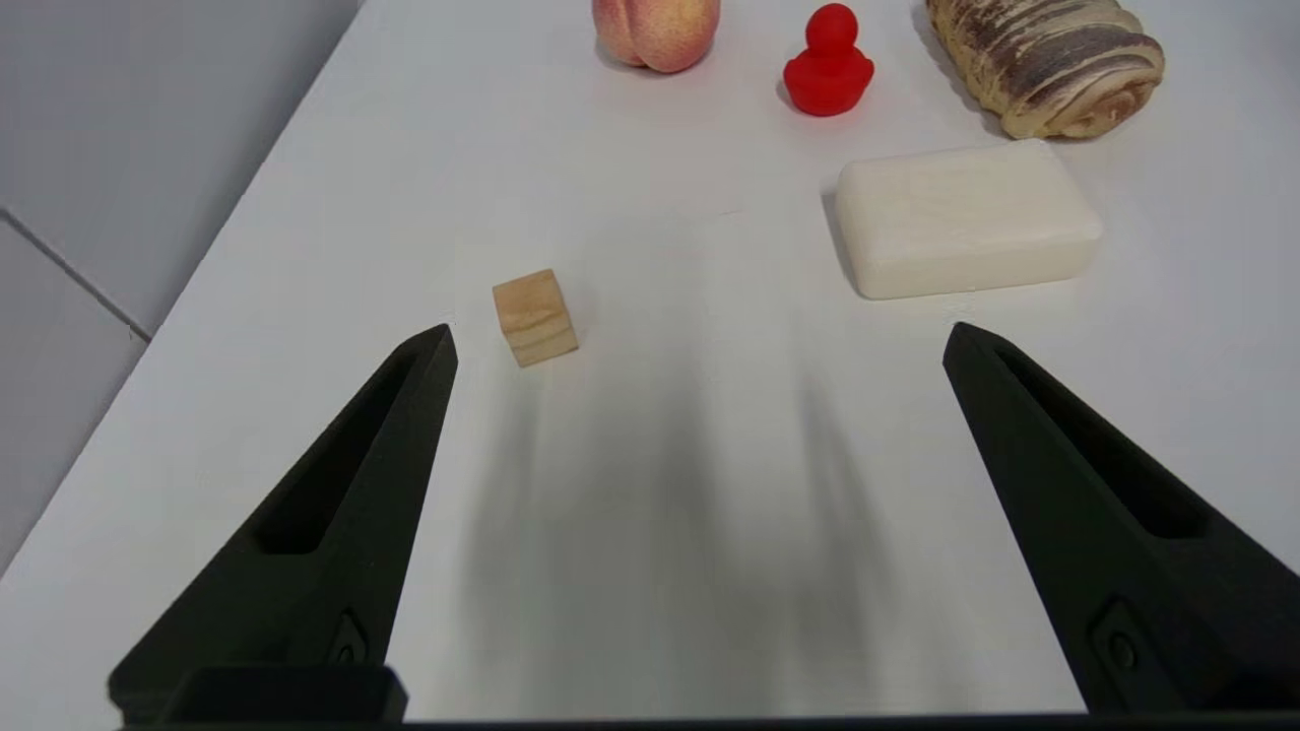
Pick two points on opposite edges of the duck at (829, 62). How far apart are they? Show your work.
Real size ~ 3.7 cm
Edge pixels: (804, 49), (869, 82)
Size in pixels = sqrt((869 - 804)**2 + (82 - 49)**2) = 73 px
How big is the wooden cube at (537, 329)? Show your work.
Real size ~ 3.4 cm
Edge pixels: (520, 277), (548, 360)
Size in pixels = sqrt((548 - 520)**2 + (360 - 277)**2) = 88 px
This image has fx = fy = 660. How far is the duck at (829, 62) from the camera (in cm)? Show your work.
Depth = focal length * real size / size in pixels = 660 * 3.7 / 73 = 33.5 cm
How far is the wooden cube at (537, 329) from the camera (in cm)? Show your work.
Depth = focal length * real size / size in pixels = 660 * 3.4 / 88 = 25.5 cm
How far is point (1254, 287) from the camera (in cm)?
23.8
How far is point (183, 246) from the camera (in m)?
0.34
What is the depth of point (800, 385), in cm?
23.9
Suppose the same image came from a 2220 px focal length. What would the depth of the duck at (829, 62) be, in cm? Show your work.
Depth = focal length * real size / size in pixels = 2220 * 3.7 / 73 = 112.5 cm
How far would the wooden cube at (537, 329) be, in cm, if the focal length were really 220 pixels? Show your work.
Depth = focal length * real size / size in pixels = 220 * 3.4 / 88 = 8.5 cm
